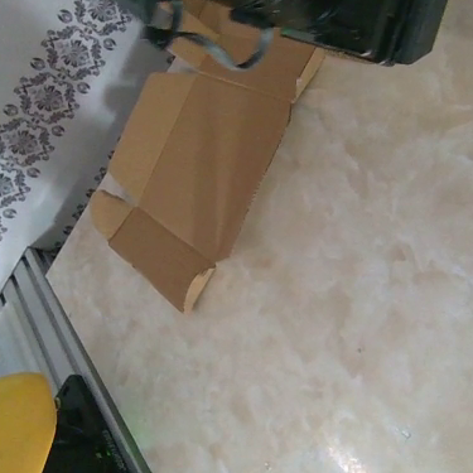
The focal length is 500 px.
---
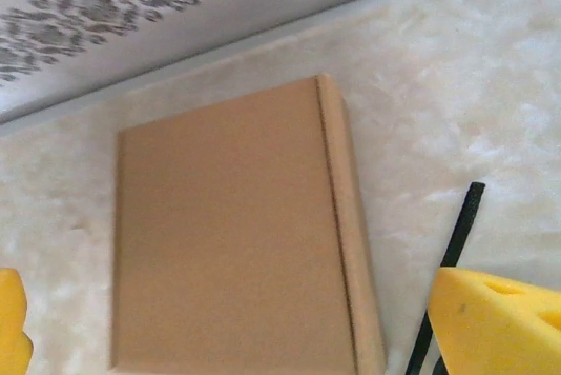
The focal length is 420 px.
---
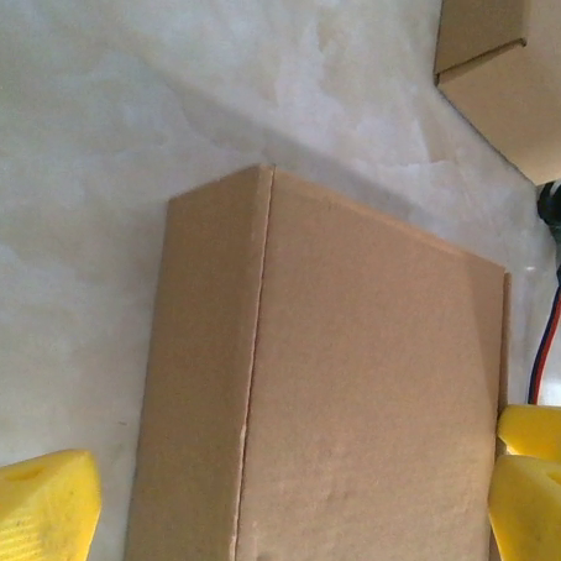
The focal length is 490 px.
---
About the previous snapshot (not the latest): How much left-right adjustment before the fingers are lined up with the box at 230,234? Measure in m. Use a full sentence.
Measured left/right from the fingertips, the box at 230,234 sits 0.003 meters right.
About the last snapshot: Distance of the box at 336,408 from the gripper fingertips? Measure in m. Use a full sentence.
The straight-line distance between the gripper tips and the box at 336,408 is 0.055 meters.
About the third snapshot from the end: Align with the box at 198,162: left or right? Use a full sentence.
Relative to the end effector, the box at 198,162 falls on the left.
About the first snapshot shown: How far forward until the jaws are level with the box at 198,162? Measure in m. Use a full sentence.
Along the gripper's pointing direction, the box at 198,162 lies ahead of the fingertips by 0.376 meters.
